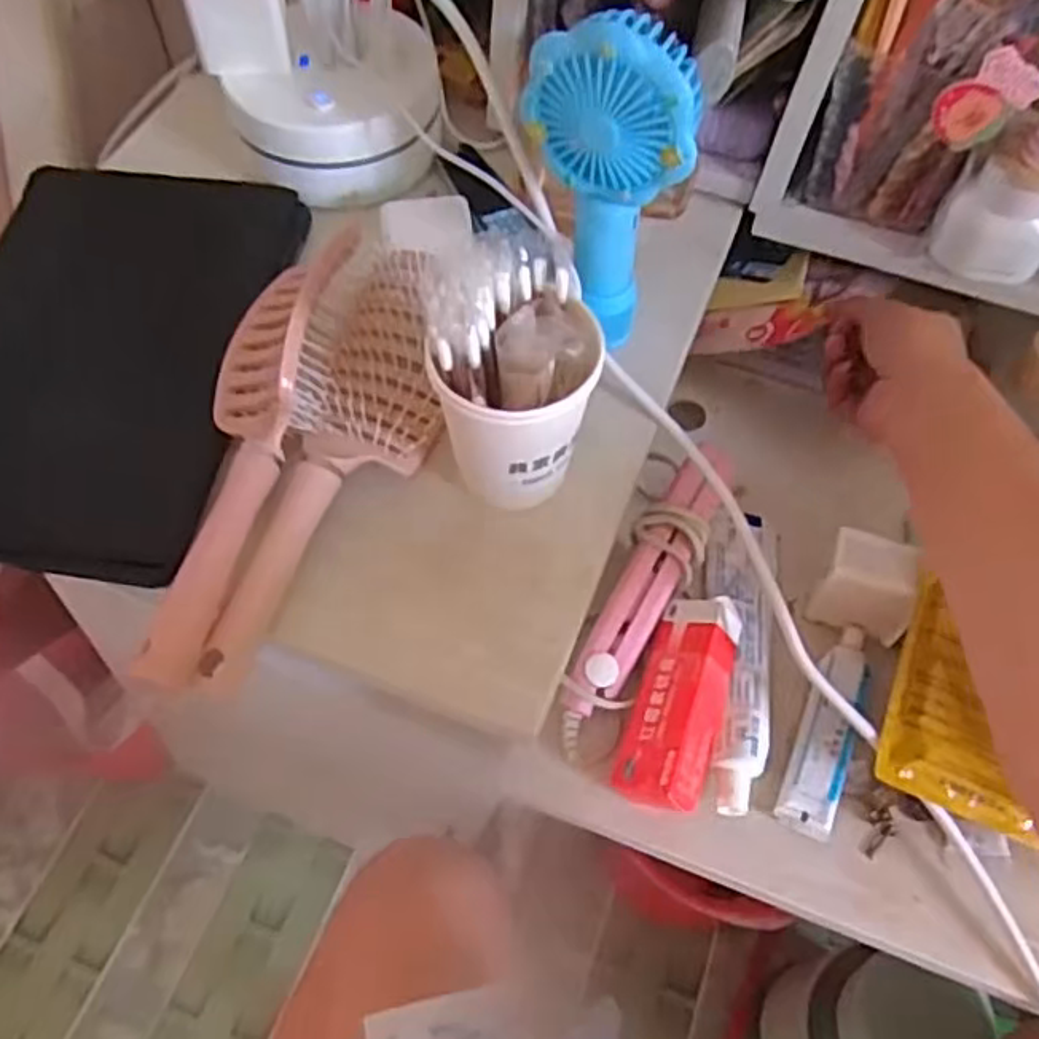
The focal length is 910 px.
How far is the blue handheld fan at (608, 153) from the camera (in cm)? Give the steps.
Endpoints: (536, 40), (632, 326)
True span ~ 14.4 cm
Span in the image = sqrt((632 - 536)**2 + (326 - 40)**2) = 302 px
Depth = focal length * true span / span in the image = 910 * 14.4 / 302 = 43.4 cm
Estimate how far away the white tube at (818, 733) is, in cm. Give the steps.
Endpoints: (860, 629), (800, 832)
True span ~ 11.1 cm
Span in the image = sqrt((860 - 800)**2 + (832 - 629)**2) = 212 px
Depth = focal length * true span / span in the image = 910 * 11.1 / 212 = 47.6 cm
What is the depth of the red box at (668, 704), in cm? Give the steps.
Endpoints: (717, 597), (649, 806)
True span ~ 11.3 cm
Span in the image = sqrt((717 - 649)**2 + (806 - 597)**2) = 220 px
Depth = focal length * true span / span in the image = 910 * 11.3 / 220 = 46.7 cm
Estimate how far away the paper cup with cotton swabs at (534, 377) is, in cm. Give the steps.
Endpoints: (475, 236), (558, 488)
True span ~ 11.8 cm
Span in the image = sqrt((558 - 475)**2 + (488 - 236)**2) = 265 px
Depth = focal length * true span / span in the image = 910 * 11.8 / 265 = 40.5 cm
